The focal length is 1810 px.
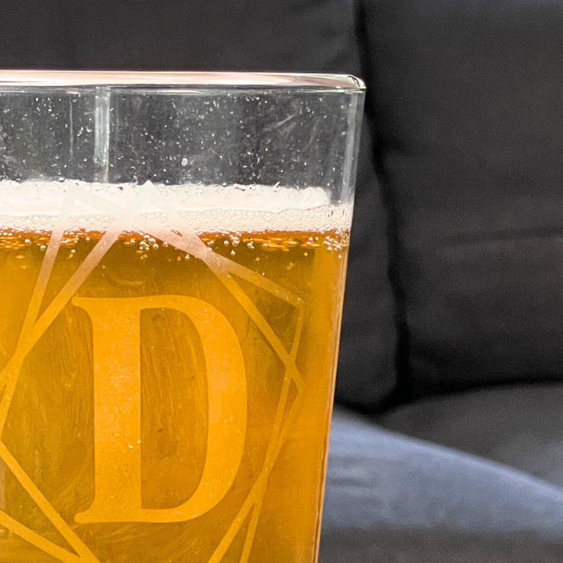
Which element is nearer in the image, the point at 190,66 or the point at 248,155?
the point at 248,155

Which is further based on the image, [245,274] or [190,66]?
[190,66]

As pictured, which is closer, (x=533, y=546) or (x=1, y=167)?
(x=1, y=167)

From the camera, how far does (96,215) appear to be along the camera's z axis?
0.38 meters

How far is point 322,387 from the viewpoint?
414 millimetres

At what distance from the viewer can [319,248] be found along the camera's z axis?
0.41m

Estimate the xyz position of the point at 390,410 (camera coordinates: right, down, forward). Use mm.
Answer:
(115, 136, 1926)

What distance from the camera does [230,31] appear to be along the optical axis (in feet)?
5.89

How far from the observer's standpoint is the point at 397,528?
4.13 feet

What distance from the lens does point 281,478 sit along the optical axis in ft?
1.31

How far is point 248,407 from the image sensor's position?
390 mm

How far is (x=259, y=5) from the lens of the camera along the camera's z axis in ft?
5.97

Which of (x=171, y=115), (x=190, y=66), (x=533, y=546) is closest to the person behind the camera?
(x=171, y=115)

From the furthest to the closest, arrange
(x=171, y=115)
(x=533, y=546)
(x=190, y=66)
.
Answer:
1. (x=190, y=66)
2. (x=533, y=546)
3. (x=171, y=115)

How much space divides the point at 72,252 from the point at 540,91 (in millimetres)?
1592

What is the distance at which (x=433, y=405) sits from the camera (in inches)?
73.5

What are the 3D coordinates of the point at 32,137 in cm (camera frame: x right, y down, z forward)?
(-5, -3, 38)

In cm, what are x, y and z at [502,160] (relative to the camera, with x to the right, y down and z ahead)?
(23, -13, 193)

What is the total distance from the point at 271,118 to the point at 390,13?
1.62 metres

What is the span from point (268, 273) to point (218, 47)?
4.62 ft

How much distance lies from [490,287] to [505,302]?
22mm

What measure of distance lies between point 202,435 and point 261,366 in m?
0.02

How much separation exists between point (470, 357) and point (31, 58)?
0.56m
